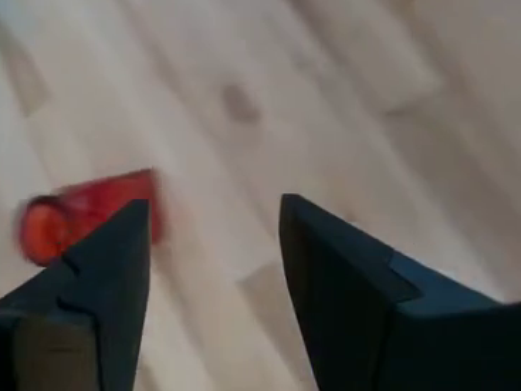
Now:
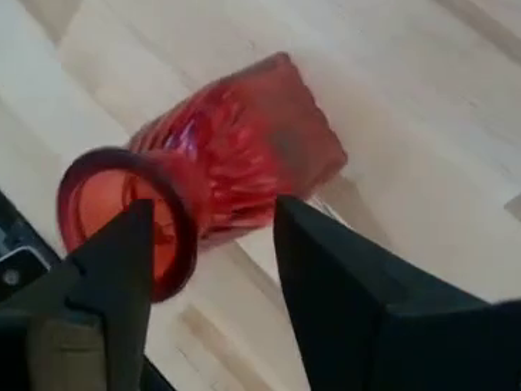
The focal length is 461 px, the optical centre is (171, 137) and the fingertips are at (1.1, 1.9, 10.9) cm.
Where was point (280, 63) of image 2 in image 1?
[142, 176]
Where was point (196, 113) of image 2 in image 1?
[92, 191]
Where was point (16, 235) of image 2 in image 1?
out of view
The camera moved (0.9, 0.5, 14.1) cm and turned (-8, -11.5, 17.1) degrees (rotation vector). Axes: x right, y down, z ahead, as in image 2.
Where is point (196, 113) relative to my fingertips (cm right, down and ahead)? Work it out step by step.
In image 1: (92, 191)
Lens distortion: small
Without the rotation = (92, 191) rotated by (8, 11.5, -17.1) degrees = (194, 134)
Shift in y = 134 − 113 = 21 px
Pixels from centre = 134 − 137 = -3 px
Depth = (focal length × move down − pixels from centre × move ahead) ÷ shift = (461 × 0.5 − (-3) × 14.1) ÷ 21 = (230.5 − (-42.3)) ÷ 21 = 272.8 ÷ 21 = 13.0 cm
Right of the camera = (x − centre x) × depth ÷ focal length = (196 − 171) × 13.0 ÷ 461 = 0.7 cm
Down from the camera = (y − centre y) × depth ÷ focal length = (113 − 137) × 13.0 ÷ 461 = -0.7 cm
Offset = (right, down, depth) − fingertips = (0.7, -0.7, 13.0) − (1.1, 1.9, 10.9) = (-0.4, -2.6, 2.1) cm
Between the fingers? no
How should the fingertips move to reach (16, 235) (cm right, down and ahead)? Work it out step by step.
In image 1: out of view, so can't triangulate
Depth ≈ 27.2 cm
Right of the camera = (x − centre x) × depth ÷ focal length = (16 − 171) × 27.2 ÷ 461 = -9.1 cm
Down from the camera = (y − centre y) × depth ÷ focal length = (235 − 137) × 27.2 ÷ 461 = 5.8 cm
Offset = (right, down, depth) − fingertips = (-9.1, 5.8, 27.2) − (1.1, 1.9, 10.9) = (-10.2, 3.9, 16.3) cm
Between the fingers? no
